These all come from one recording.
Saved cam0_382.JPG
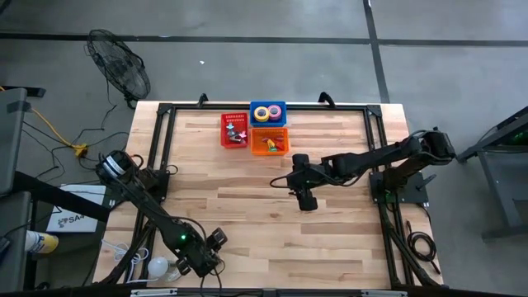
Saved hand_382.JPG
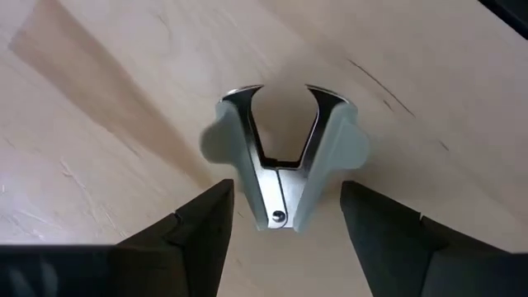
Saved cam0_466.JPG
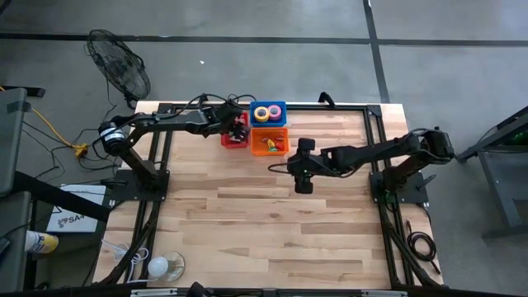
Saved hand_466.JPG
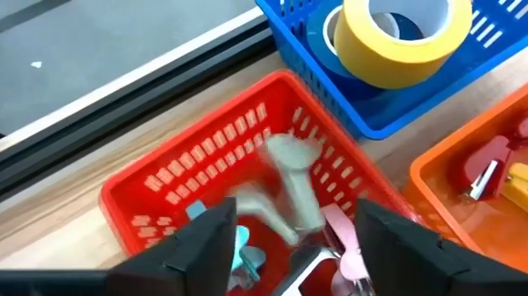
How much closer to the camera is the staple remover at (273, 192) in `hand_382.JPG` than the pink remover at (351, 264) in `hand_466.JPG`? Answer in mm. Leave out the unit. 38
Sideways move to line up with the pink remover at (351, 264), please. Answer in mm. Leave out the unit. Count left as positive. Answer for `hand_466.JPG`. -28
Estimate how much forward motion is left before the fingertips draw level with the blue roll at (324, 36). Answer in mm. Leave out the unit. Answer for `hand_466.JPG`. 85
